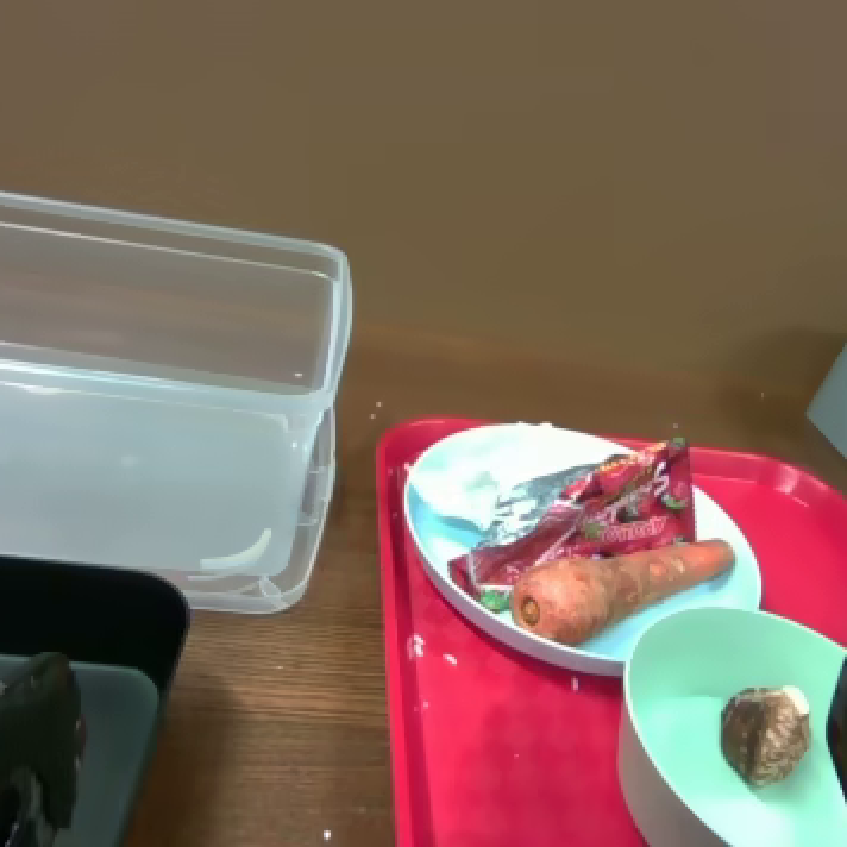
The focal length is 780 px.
Question: Someone directly in front of the camera, looking back at it, wants to face the red snack wrapper. Should they turn left or right?
Answer: left

Question: When the gripper slides sideways to push the red snack wrapper, which side of the gripper leads, left or right, from the camera's view?
Answer: right

